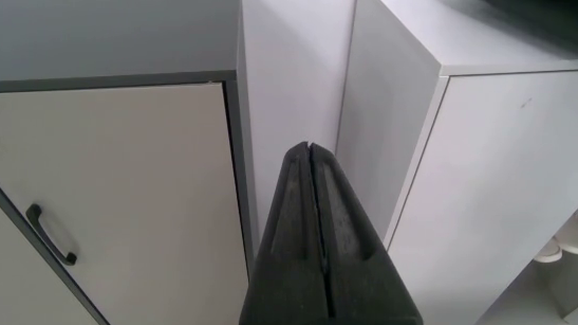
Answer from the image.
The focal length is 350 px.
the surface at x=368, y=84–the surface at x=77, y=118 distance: 37.2 cm
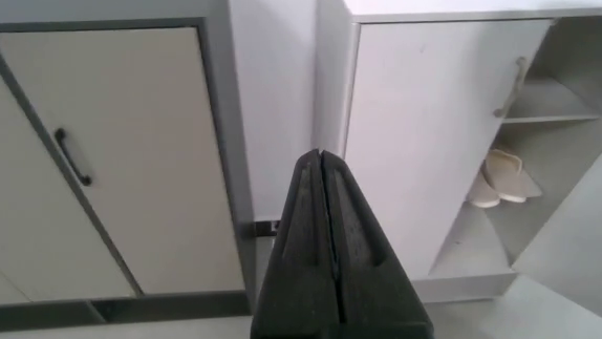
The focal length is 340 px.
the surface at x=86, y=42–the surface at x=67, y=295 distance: 62.6 cm
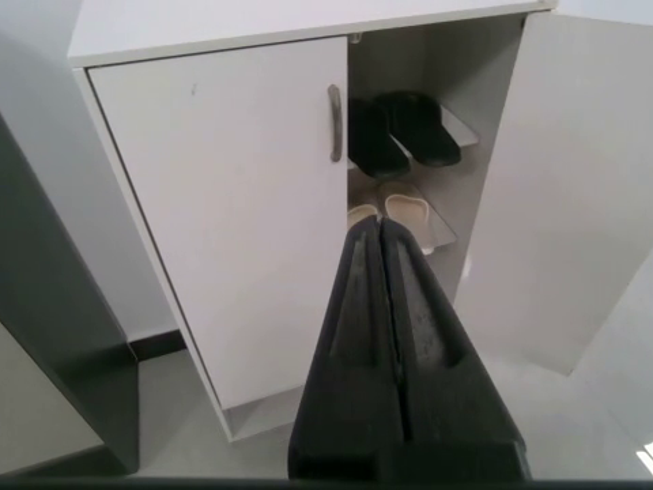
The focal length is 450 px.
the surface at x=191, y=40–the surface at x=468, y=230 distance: 53.0 cm
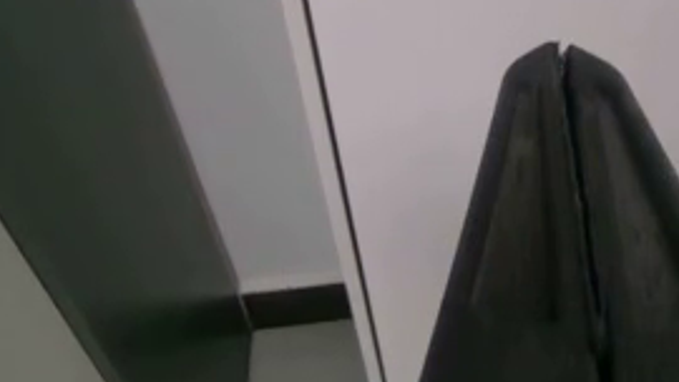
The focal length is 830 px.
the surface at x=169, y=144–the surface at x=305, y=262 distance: 25.6 cm
